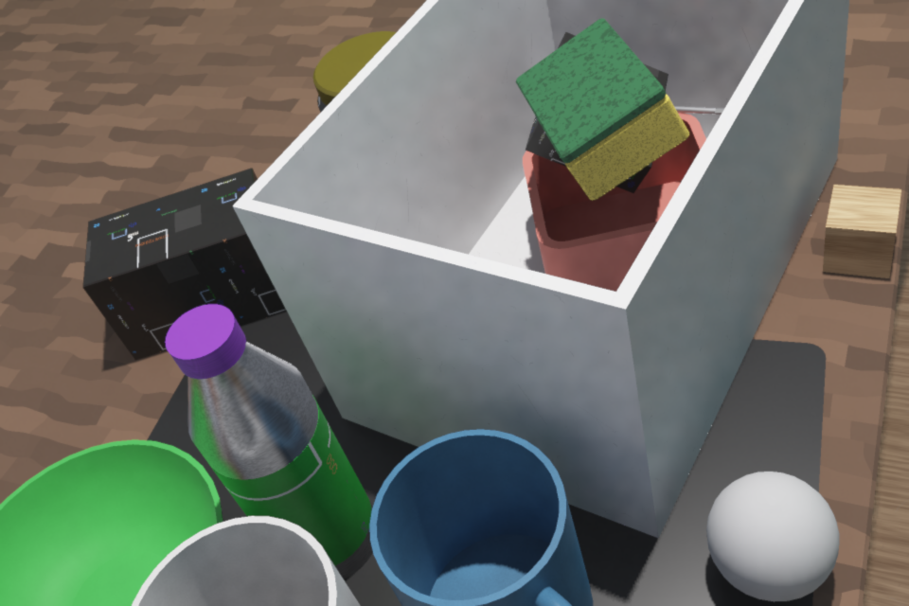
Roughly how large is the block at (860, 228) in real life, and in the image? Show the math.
Real span: about 5.1 cm
Edges: (856, 275), (865, 186)
Span in pixels = sqrt((865 - 856)^2 + (275 - 186)^2) = 89 px
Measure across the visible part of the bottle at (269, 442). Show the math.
Real span: about 5.4 cm
Edges: (219, 479), (319, 407)
Span in pixels = sqrt((319 - 219)^2 + (479 - 407)^2) = 123 px
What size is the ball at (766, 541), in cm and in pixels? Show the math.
Real span: about 5.4 cm
Edges: (728, 580), (816, 492)
Span in pixels = sqrt((816 - 728)^2 + (580 - 492)^2) = 124 px
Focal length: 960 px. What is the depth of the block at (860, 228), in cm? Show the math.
Distance = focal length * real span / span in pixels = 960 * 5.1 / 89 = 55.0 cm
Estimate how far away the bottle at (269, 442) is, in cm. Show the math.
Distance = focal length * real span / span in pixels = 960 * 5.4 / 123 = 42.1 cm
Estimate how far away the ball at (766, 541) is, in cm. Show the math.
Distance = focal length * real span / span in pixels = 960 * 5.4 / 124 = 41.8 cm
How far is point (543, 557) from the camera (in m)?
0.380
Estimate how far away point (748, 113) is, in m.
0.429
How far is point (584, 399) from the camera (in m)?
0.415
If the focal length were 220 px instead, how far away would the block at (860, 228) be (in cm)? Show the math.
Distance = focal length * real span / span in pixels = 220 * 5.1 / 89 = 12.6 cm
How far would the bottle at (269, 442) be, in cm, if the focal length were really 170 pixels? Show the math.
Distance = focal length * real span / span in pixels = 170 * 5.4 / 123 = 7.5 cm
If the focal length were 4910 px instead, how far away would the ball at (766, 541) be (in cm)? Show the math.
Distance = focal length * real span / span in pixels = 4910 * 5.4 / 124 = 213.8 cm
